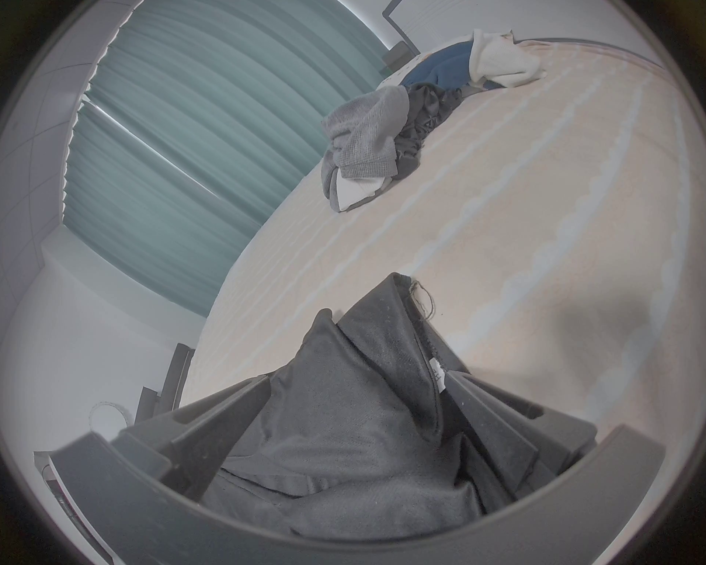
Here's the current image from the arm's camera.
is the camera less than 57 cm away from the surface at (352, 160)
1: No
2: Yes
2
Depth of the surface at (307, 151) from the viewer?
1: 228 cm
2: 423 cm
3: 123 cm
3
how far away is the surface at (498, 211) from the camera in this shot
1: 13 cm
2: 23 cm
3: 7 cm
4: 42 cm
1
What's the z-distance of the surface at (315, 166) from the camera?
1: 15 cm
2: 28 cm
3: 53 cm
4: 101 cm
4
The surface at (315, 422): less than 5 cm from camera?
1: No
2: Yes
1
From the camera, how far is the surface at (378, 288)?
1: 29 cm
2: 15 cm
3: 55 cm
2
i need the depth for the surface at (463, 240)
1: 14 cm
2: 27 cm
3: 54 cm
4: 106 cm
1
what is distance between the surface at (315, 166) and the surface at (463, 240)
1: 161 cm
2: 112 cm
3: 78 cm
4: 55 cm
2
